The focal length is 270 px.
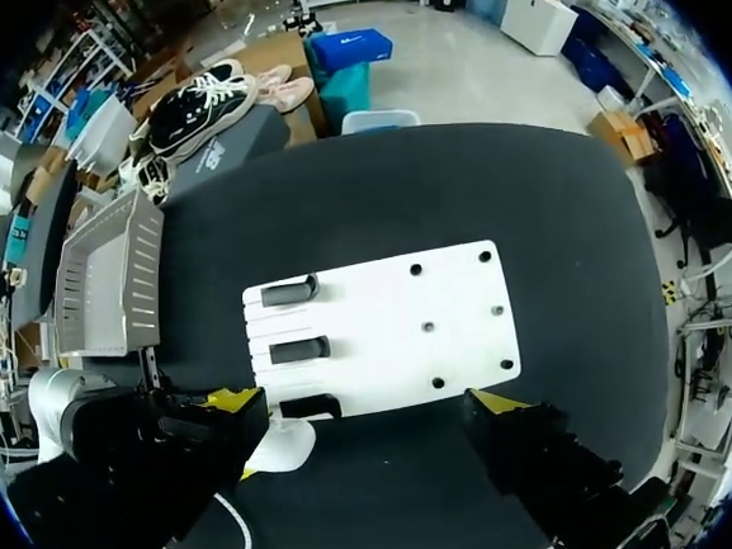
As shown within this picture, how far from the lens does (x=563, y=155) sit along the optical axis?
311mm

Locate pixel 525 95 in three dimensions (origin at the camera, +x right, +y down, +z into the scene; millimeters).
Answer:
(1055, -1224, 1256)

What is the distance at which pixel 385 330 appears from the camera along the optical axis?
273mm

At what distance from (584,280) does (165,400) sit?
0.462 metres

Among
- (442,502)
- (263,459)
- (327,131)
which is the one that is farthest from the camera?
(327,131)

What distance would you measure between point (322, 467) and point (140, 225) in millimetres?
413

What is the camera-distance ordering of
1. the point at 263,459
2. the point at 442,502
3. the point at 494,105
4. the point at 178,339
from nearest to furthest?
the point at 263,459, the point at 442,502, the point at 178,339, the point at 494,105

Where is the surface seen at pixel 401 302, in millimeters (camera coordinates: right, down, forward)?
(37, 29, 278)

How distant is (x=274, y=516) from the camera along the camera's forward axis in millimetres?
237

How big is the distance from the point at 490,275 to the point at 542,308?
0.082 meters

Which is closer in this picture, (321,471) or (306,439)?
(306,439)

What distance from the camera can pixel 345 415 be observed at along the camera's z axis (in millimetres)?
258

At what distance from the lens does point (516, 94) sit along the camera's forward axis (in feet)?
4.133

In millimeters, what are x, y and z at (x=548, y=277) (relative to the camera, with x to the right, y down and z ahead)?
(225, -1, 276)

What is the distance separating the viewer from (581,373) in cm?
24.5

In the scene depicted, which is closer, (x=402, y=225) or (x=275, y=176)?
(x=402, y=225)

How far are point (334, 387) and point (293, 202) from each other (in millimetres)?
227

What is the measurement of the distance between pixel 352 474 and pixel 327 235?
0.286 metres

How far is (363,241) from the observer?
30.3cm

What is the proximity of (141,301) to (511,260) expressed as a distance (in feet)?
1.601

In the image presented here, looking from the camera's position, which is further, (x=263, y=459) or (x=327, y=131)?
(x=327, y=131)

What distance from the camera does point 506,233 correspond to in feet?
0.955

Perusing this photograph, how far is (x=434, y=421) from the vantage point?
0.835 ft
